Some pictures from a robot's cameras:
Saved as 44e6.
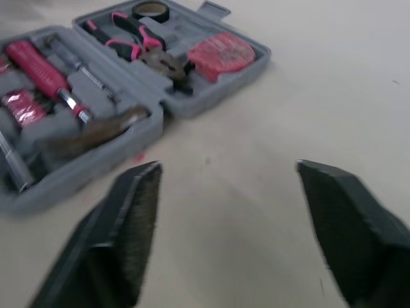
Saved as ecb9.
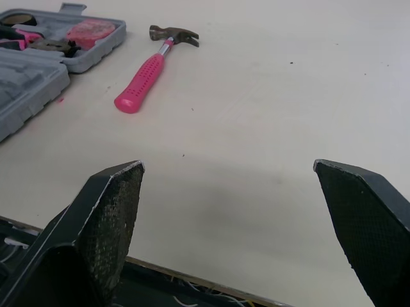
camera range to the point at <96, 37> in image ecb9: 31.7 centimetres
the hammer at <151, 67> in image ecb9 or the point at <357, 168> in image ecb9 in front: the point at <357, 168> in image ecb9
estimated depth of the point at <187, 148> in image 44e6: 18.6 centimetres
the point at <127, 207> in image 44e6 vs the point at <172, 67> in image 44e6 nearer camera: the point at <127, 207> in image 44e6
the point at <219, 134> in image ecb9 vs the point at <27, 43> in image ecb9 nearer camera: the point at <219, 134> in image ecb9
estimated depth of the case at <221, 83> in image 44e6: 20.9 centimetres
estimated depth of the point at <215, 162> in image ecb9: 20.2 centimetres
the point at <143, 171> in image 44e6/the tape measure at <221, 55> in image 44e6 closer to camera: the point at <143, 171> in image 44e6
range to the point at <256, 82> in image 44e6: 23.4 centimetres
